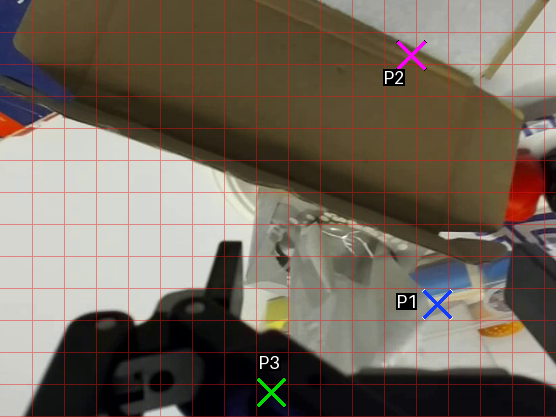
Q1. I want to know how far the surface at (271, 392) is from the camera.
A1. 8.4 centimeters

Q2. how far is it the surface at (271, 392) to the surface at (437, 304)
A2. 46.5 centimeters

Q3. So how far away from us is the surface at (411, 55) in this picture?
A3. 33.9 centimeters

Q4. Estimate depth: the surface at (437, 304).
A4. 51.2 centimeters

